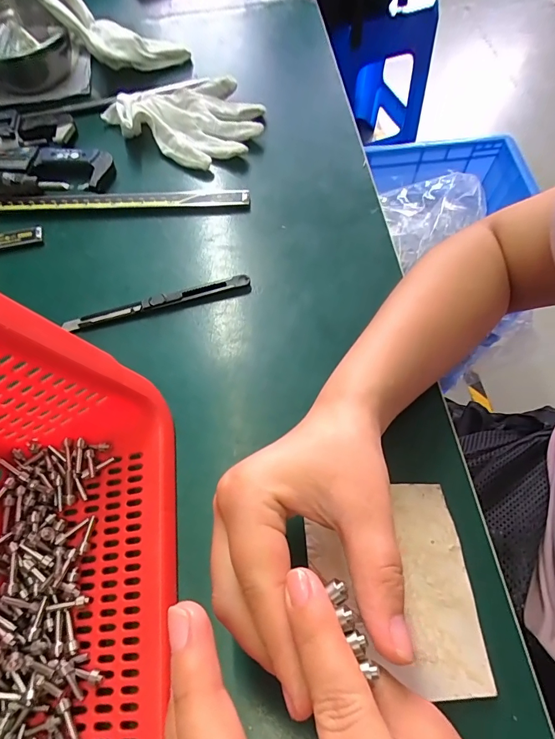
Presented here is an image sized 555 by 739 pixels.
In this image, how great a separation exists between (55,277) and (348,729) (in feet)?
1.16

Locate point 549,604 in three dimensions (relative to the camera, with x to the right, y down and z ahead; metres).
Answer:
(0.201, 0.176, 0.287)

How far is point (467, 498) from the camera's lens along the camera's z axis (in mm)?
250

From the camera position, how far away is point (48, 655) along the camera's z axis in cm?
20.3

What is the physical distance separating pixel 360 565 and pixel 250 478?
0.172 feet

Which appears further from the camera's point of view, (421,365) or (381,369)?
(421,365)

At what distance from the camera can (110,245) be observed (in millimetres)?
346

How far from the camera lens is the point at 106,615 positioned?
0.693 ft

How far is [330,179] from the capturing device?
383mm

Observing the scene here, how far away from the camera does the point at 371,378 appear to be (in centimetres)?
20.1

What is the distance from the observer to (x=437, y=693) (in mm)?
193

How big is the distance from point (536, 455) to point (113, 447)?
347 millimetres

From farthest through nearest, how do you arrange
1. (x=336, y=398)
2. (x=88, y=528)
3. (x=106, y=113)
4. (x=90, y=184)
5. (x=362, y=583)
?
(x=106, y=113), (x=90, y=184), (x=88, y=528), (x=336, y=398), (x=362, y=583)

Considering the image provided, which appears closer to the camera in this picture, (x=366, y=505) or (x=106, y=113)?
(x=366, y=505)

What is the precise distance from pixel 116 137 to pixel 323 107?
20.9 centimetres

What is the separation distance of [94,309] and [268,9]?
15.45 inches

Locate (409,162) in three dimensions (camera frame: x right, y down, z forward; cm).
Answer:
(23.3, -36.5, 75.2)

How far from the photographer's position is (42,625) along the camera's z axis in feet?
0.67

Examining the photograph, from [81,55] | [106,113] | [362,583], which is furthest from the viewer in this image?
[81,55]

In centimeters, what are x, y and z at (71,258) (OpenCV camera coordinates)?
(-17.5, -9.2, 33.9)

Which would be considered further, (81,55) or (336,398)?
(81,55)

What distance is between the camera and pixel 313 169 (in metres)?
0.38

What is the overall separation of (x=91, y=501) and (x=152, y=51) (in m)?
0.45
